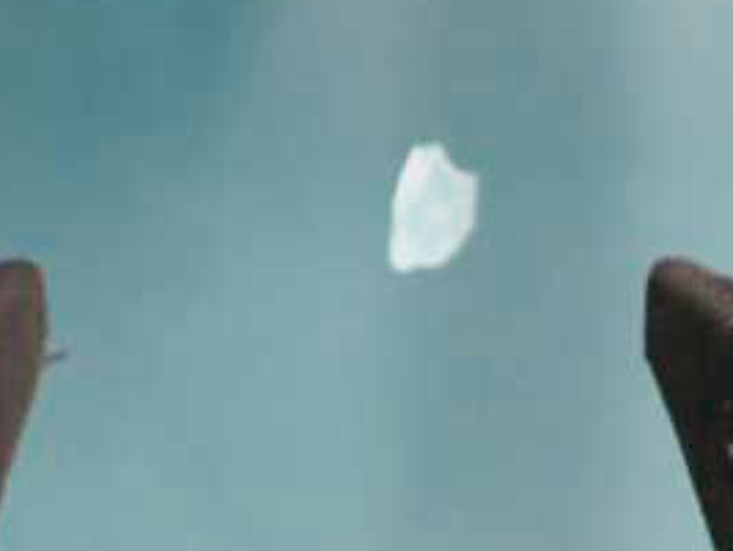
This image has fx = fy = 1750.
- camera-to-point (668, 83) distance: 9.9 in.
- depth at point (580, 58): 9.9 in.
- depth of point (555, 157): 9.8 in.
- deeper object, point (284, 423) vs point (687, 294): Point (284, 423).
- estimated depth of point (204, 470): 9.7 in.
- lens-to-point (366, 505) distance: 9.7 in.
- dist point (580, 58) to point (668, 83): 0.5 in.
